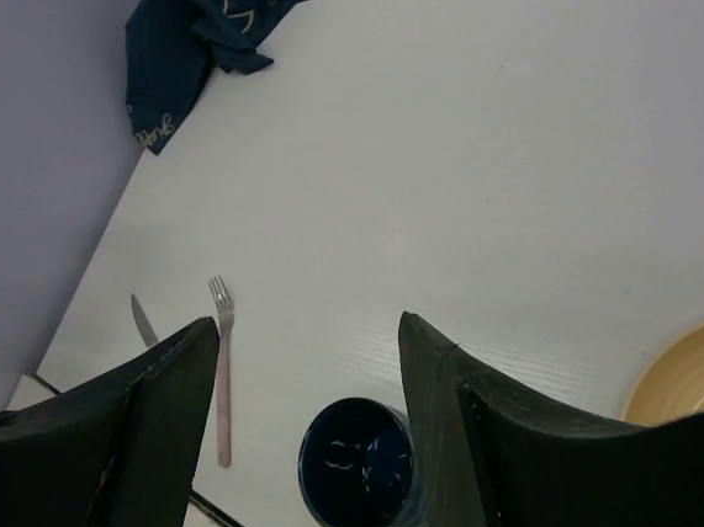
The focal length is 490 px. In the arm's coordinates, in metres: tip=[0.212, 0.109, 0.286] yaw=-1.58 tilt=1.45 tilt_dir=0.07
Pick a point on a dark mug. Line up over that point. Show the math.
Dark mug: pixel (360, 479)
Going straight down, the gripper lands at: (536, 449)
Gap right in the image: about -0.131 m
Gap up in the image: about -0.010 m
Image right, in the arm's axes = (cos(yaw), sin(yaw)) = (cos(-1.58), sin(-1.58)) = (-0.009, -1.000)
Image up, in the arm's axes = (-sin(yaw), cos(yaw)) = (1.000, -0.009)
Move = gap right * image right + gap up * image up = -0.131 * (-0.009, -1.000) + (-0.010) * (1.000, -0.009) = (-0.009, 0.131) m
Target = tip + move = (0.212, 0.109) + (-0.009, 0.131) = (0.203, 0.240) m
Length of the move = sqrt((-0.009)^2 + 0.131^2) = 0.131 m
Lined up before the move (within 0.02 m)? 0.131 >= 0.02, so no
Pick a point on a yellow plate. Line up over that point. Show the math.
Yellow plate: pixel (677, 387)
Going straight down, the gripper lands at: (536, 449)
Gap right in the image: about 0.092 m
Gap up in the image: about 0.023 m
Image right, in the arm's axes = (cos(yaw), sin(yaw)) = (cos(-1.58), sin(-1.58)) = (-0.009, -1.000)
Image up, in the arm's axes = (-sin(yaw), cos(yaw)) = (1.000, -0.009)
Move = gap right * image right + gap up * image up = 0.092 * (-0.009, -1.000) + 0.023 * (1.000, -0.009) = (0.022, -0.092) m
Target = tip + move = (0.212, 0.109) + (0.022, -0.092) = (0.234, 0.017) m
Length of the move = sqrt(0.022^2 + (-0.092)^2) = 0.095 m
Lined up before the move (within 0.02 m)? 0.095 >= 0.02, so no
